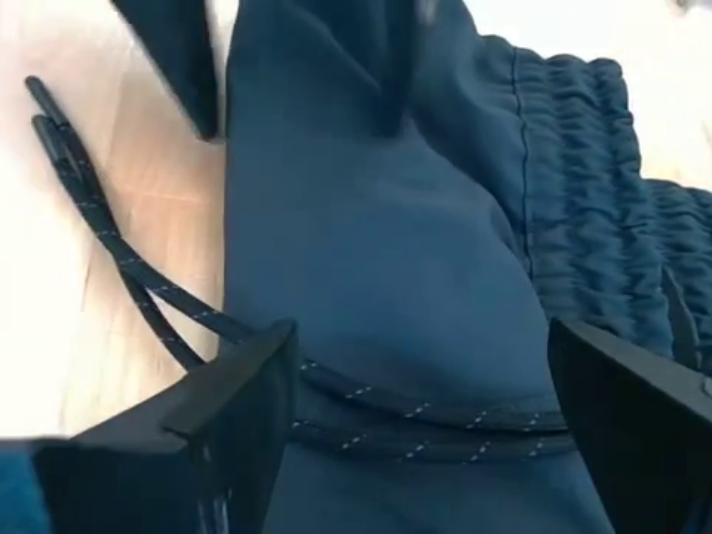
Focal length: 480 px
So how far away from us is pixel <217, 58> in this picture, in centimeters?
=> 17.6 centimeters.
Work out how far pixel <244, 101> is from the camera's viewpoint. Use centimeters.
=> 18.3 centimeters.
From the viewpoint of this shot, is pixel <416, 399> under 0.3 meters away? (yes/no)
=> Yes.
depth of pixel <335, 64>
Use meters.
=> 0.189 meters.
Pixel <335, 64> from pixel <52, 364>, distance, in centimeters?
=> 14.5 centimeters.
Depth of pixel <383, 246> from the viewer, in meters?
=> 0.170 meters.
